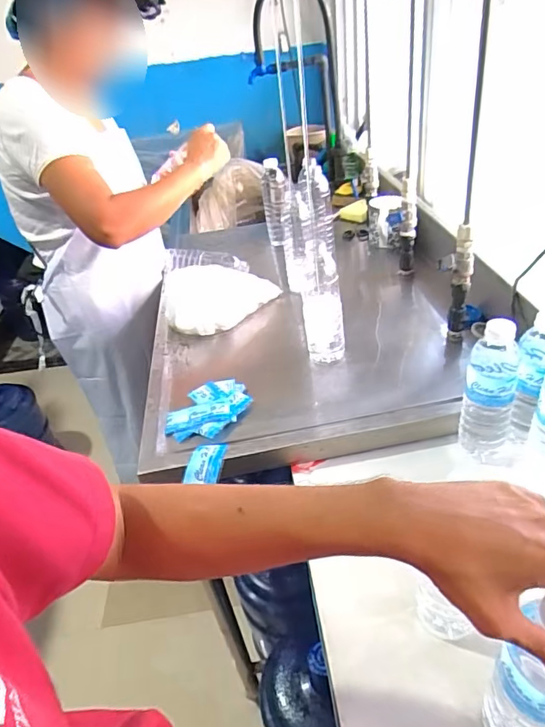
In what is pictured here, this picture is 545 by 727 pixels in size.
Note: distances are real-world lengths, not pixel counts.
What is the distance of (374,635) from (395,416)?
0.29 meters

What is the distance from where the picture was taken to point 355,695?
462 millimetres

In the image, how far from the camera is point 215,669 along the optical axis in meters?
1.26

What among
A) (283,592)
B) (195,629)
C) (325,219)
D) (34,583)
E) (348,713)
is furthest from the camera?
(195,629)

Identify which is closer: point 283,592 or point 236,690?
point 283,592

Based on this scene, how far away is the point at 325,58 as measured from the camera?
1309 mm

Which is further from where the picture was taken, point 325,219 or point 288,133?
point 288,133

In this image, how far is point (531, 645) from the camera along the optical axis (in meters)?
0.29

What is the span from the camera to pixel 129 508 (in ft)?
1.22

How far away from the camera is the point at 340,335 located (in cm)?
79.7

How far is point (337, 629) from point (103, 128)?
1.07 meters

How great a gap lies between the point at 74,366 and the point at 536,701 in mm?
1094

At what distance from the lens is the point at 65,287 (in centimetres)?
109.3

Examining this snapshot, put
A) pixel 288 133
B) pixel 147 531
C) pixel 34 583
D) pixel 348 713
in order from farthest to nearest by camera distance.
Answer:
pixel 288 133
pixel 348 713
pixel 147 531
pixel 34 583

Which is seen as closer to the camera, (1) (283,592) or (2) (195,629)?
(1) (283,592)

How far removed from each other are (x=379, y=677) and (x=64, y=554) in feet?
1.12

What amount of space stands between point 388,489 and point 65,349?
1020 millimetres

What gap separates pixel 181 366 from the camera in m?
0.89

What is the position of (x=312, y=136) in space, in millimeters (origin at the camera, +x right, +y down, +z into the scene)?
(136, -759, 1632)

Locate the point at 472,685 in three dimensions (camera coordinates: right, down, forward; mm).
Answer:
(187, 300, 456)

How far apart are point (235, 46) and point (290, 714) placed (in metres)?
1.85

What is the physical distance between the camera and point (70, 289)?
1.09m

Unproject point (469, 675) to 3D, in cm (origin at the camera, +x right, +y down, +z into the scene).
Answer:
(18.6, 29.5, 46.2)
